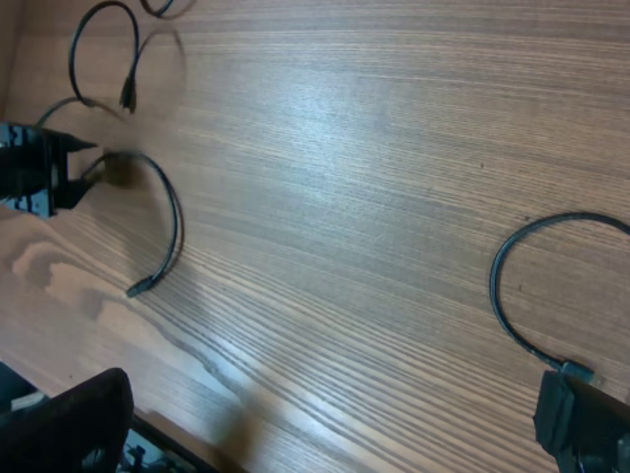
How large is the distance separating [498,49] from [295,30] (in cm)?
21.1

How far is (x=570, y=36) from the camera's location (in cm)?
32.7

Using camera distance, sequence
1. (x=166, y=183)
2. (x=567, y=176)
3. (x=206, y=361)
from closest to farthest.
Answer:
(x=567, y=176) < (x=206, y=361) < (x=166, y=183)

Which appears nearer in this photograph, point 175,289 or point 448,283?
point 448,283

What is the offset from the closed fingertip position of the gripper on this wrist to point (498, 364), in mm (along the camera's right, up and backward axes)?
(147, -72, -251)

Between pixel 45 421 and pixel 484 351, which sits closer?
pixel 45 421

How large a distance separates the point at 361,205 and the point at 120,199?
0.345 m

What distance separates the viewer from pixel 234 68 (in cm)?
49.3

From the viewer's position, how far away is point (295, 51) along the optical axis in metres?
0.453

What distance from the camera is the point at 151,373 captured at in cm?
53.8

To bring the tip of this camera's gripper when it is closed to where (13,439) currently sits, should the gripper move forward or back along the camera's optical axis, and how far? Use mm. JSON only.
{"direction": "back", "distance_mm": 30}

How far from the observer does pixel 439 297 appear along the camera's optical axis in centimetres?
37.1

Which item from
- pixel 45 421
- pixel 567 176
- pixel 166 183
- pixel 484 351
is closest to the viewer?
pixel 45 421

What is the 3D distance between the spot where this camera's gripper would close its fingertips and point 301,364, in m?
0.355

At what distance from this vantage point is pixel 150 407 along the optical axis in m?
0.538

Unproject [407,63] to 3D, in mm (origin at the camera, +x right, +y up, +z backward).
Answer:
(87, 162, -393)

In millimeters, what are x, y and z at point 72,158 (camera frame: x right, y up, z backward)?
(-346, 112, -629)

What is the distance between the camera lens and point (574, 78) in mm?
325

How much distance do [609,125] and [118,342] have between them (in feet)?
1.935

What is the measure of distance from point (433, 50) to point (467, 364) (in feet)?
0.924

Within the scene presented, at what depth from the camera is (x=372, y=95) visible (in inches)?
16.10

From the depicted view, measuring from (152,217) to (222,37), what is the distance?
233mm

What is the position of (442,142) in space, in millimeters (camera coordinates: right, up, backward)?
(115, 84, -374)

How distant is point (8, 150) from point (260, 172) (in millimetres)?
265

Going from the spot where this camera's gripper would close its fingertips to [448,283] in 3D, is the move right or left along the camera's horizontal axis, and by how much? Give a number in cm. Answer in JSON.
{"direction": "right", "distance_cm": 11.2}

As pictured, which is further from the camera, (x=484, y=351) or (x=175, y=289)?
(x=175, y=289)

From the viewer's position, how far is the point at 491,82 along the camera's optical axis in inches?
13.99
